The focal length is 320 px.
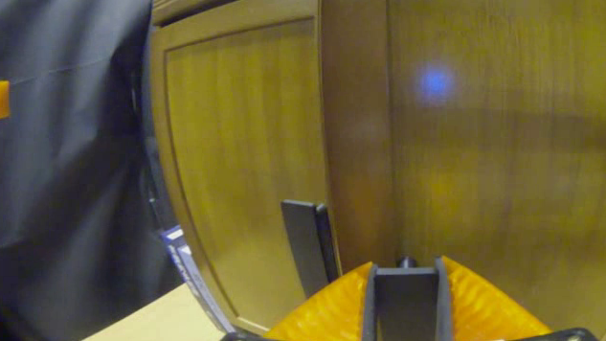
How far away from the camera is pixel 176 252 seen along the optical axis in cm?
44.7

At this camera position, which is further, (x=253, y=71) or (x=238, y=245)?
(x=238, y=245)

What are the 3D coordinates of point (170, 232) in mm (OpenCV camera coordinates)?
(-227, 117, 472)

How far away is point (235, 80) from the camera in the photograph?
245 mm

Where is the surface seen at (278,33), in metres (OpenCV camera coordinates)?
(-0.025, -0.112, 0.208)

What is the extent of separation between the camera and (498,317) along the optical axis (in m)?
0.080

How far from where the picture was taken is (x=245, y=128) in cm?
25.7

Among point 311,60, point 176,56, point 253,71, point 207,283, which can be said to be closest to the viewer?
point 311,60

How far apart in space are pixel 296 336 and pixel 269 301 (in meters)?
0.294

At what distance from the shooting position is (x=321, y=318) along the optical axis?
10.3 centimetres

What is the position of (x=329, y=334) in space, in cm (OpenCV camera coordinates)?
(0.4, 6.3, 9.1)

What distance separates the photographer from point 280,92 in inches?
8.81

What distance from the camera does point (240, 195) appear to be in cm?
29.3

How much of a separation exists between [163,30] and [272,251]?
28.1cm

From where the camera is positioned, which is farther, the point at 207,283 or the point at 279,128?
the point at 207,283

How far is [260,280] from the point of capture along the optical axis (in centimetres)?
34.2

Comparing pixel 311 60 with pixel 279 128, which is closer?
pixel 311 60

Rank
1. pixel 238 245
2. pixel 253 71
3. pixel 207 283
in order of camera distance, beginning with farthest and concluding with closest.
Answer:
pixel 207 283
pixel 238 245
pixel 253 71

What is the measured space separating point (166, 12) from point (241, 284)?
36.0 centimetres

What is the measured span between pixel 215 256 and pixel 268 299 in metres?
0.088

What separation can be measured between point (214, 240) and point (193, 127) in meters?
0.154

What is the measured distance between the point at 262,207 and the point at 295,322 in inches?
7.33

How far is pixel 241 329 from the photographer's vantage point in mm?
459
